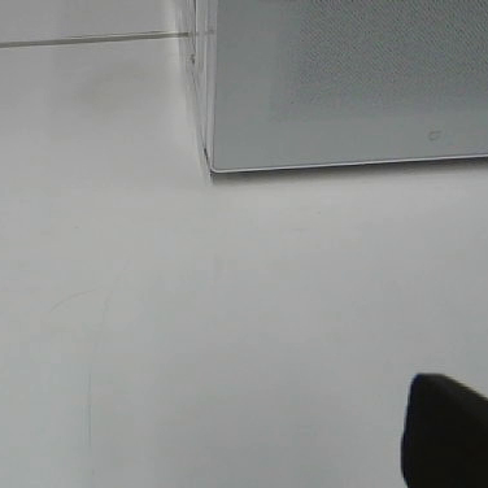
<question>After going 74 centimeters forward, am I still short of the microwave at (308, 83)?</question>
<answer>no</answer>
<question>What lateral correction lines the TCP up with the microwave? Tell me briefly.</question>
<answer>Approximately 11.8 centimeters to the right.</answer>
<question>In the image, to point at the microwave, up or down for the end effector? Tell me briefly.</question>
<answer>Up.</answer>
